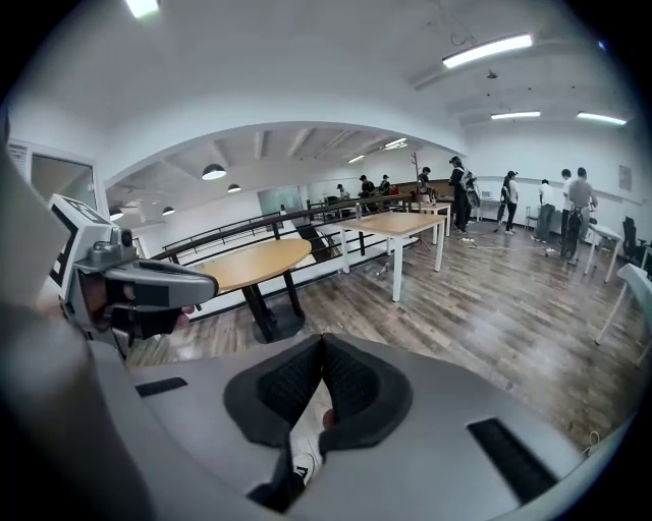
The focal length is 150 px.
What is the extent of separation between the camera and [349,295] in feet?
5.753

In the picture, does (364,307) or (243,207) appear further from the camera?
(243,207)

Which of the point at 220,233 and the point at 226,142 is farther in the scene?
the point at 226,142

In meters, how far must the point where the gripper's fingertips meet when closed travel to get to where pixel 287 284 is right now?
1.369

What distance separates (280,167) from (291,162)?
1.810 feet

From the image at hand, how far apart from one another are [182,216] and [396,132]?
318.50 inches

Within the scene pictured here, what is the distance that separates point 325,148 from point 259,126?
4845mm

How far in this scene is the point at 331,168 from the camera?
6.443 m

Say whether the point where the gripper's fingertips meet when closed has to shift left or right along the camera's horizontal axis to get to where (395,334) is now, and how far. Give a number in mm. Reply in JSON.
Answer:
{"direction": "right", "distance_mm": 602}

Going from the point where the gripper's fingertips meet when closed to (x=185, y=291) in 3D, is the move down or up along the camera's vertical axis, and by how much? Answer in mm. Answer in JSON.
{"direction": "up", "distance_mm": 22}

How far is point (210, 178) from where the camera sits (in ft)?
8.927

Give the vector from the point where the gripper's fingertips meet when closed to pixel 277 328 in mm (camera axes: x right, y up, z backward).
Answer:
(-457, -658, -1311)

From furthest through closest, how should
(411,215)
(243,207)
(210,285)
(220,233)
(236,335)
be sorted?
(243,207) > (411,215) > (220,233) > (236,335) > (210,285)

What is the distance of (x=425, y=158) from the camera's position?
448.3 centimetres

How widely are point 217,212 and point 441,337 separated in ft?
25.896

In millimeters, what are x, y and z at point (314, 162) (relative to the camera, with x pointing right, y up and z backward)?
(-452, 4334, -6363)

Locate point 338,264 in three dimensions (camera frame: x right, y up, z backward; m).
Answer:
(0.230, -0.111, -2.416)

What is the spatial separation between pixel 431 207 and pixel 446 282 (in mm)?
1691

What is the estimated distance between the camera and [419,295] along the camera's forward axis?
1.498 meters

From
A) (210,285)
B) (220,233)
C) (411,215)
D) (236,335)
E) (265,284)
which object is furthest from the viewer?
(265,284)

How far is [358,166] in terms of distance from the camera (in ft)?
21.807

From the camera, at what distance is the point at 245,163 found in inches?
219.11

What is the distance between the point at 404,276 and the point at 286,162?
670.7 cm

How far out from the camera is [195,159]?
11.933 ft

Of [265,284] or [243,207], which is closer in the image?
[265,284]

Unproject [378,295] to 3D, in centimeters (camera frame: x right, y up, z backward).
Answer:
(61.1, -43.5, -164.9)

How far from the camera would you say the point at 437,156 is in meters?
4.060
